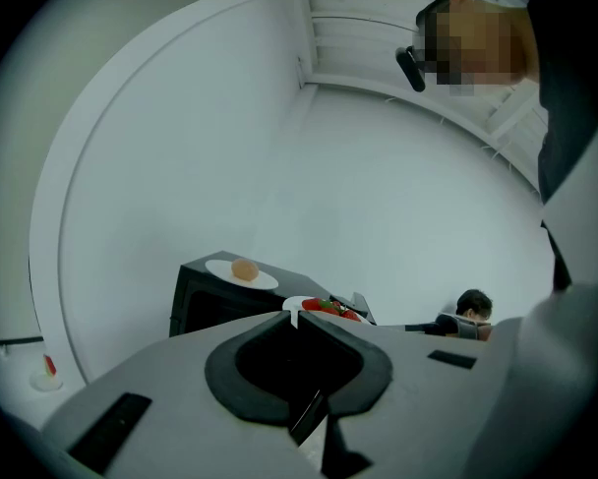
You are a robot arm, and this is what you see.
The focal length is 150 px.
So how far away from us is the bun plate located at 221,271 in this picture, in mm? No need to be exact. About 259 millimetres from the camera.
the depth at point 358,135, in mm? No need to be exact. Roughly 966 millimetres.
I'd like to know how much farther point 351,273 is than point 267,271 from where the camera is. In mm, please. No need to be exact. Point 351,273 sits 419 millimetres further back.
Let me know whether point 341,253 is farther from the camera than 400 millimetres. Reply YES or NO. YES
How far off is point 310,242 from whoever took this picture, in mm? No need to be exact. It's 935 millimetres away.
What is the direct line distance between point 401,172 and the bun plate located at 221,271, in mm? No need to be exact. Somewhere around 1223 millimetres.
